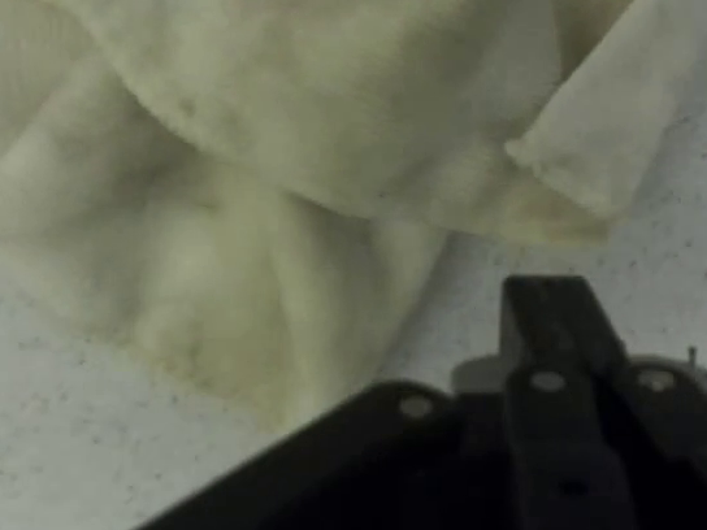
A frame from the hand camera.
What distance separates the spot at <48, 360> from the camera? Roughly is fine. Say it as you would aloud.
two hundred fifty-six millimetres

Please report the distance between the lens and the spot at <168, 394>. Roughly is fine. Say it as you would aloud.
two hundred seventy millimetres

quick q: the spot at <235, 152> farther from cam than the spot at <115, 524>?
no

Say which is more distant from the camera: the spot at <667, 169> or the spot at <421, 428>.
the spot at <667, 169>

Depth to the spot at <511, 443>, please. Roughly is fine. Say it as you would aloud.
one hundred eleven millimetres

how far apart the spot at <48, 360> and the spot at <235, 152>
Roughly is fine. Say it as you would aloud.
eighty-five millimetres

